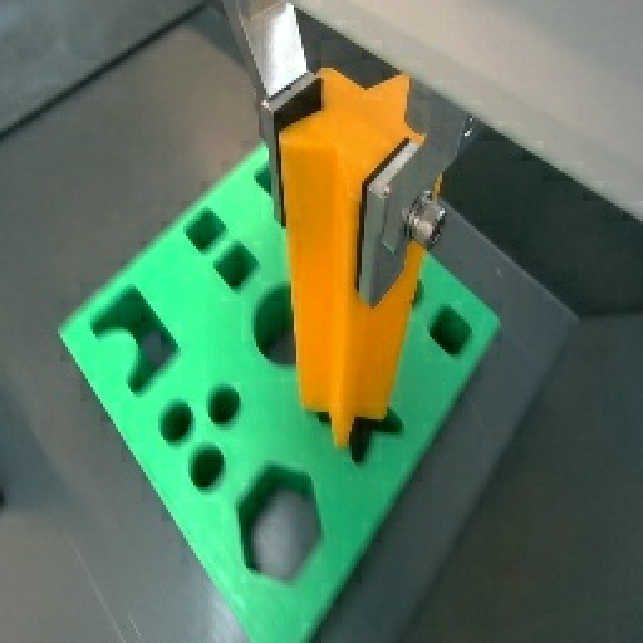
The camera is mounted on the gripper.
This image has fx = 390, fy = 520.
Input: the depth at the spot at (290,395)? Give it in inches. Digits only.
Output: 10.4
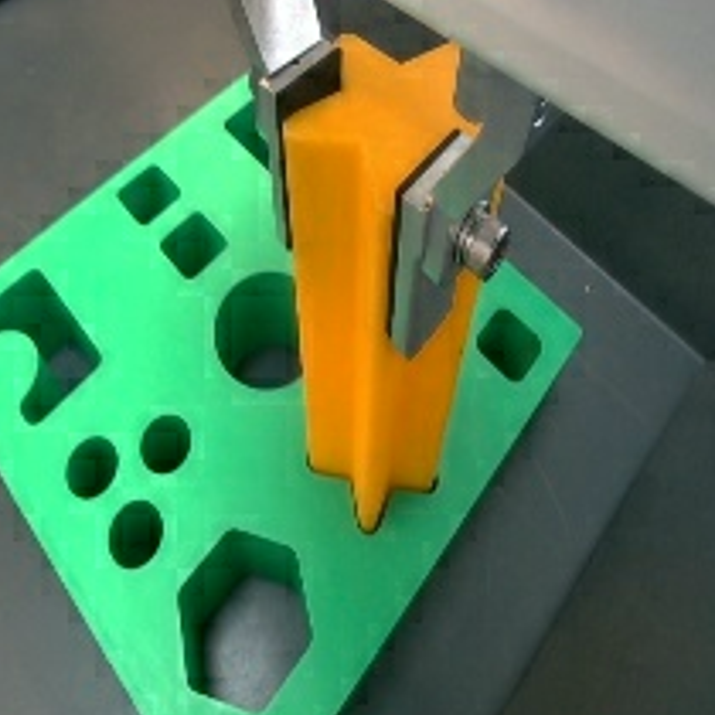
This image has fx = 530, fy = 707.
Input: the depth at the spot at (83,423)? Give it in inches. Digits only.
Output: 8.9
